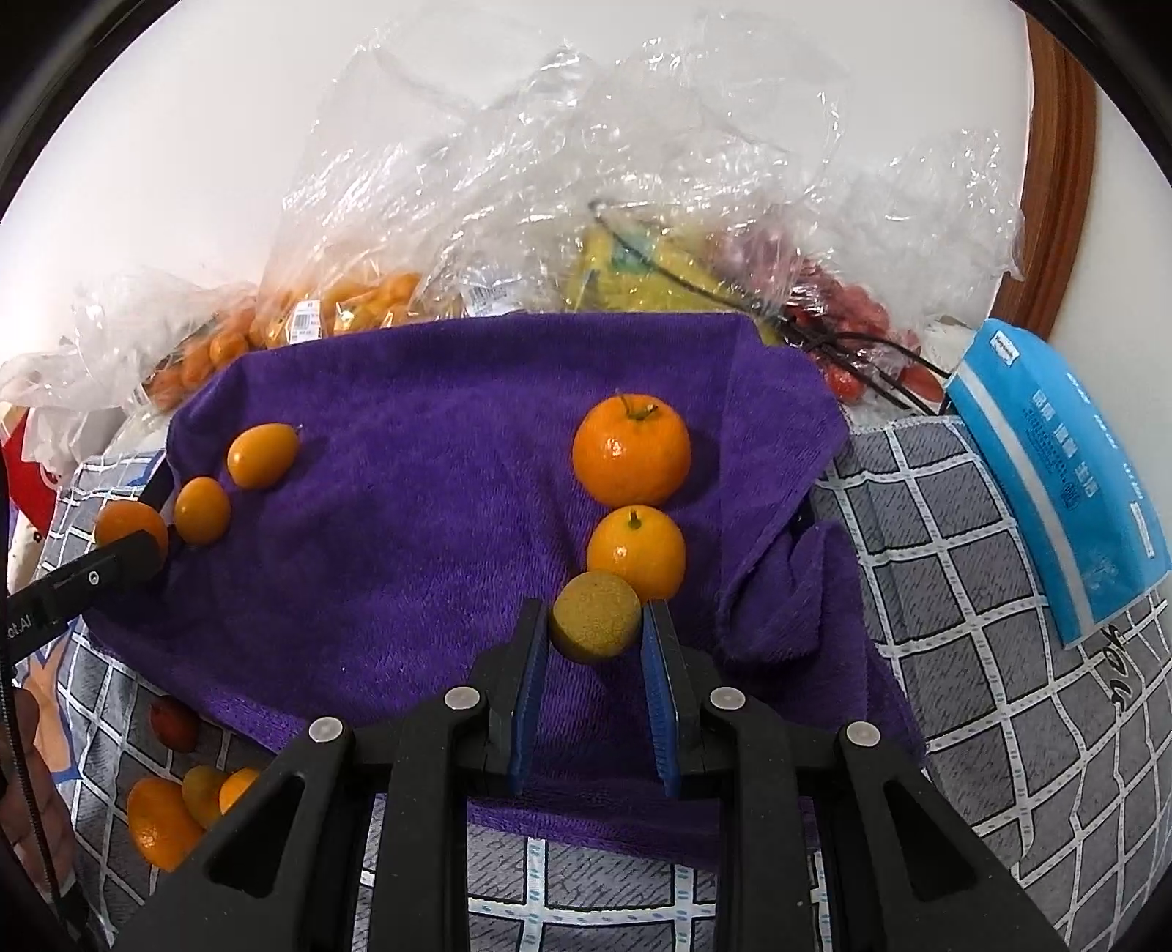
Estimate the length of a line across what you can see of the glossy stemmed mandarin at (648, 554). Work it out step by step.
Physical size ≈ 3.0 cm
Edge pixels: (597, 525), (684, 575)
Apparent size = √((684 - 597)² + (575 - 525)²) = 100 px
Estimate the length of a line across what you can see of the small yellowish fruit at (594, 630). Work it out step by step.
Physical size ≈ 2.4 cm
Edge pixels: (593, 664), (598, 571)
Apparent size = √((598 - 593)² + (664 - 571)²) = 93 px
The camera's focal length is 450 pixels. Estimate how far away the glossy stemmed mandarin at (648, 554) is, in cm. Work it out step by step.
Distance from the camera = focal length · physical size / apparent size = 450 · 3.0 / 100 = 13.5 cm
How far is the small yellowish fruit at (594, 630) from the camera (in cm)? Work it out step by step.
Distance from the camera = focal length · physical size / apparent size = 450 · 2.4 / 93 = 11.6 cm
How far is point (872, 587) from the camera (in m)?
0.147
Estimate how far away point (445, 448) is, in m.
0.201
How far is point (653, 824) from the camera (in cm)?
8.1
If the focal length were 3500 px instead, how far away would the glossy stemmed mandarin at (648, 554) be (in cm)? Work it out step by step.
Distance from the camera = focal length · physical size / apparent size = 3500 · 3.0 / 100 = 105.0 cm
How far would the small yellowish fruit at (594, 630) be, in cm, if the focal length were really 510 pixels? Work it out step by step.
Distance from the camera = focal length · physical size / apparent size = 510 · 2.4 / 93 = 13.2 cm
